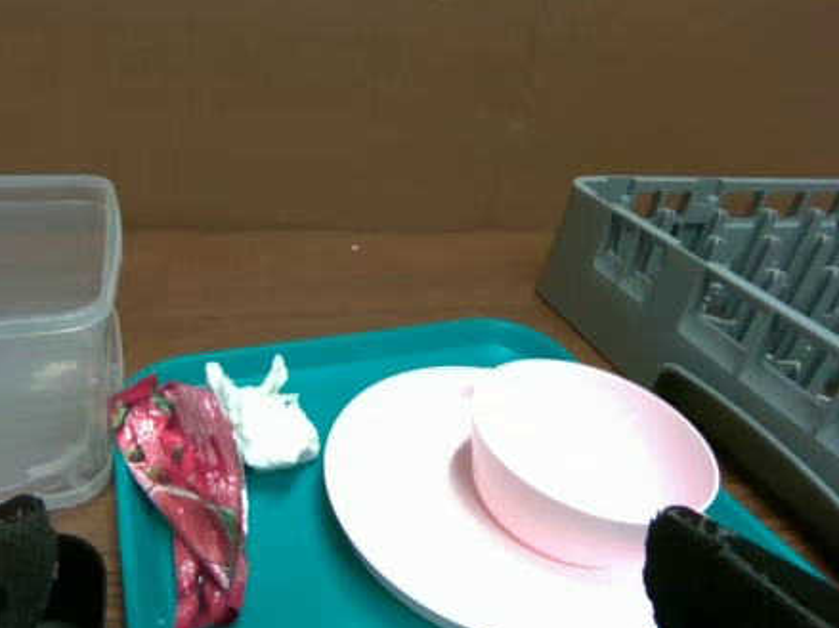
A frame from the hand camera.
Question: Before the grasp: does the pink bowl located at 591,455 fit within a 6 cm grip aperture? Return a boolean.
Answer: False

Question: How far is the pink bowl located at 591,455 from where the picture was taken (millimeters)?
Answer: 354 mm

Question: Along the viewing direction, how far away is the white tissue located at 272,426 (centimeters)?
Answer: 32.3 cm

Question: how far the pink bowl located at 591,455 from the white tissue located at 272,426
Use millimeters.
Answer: 182 mm

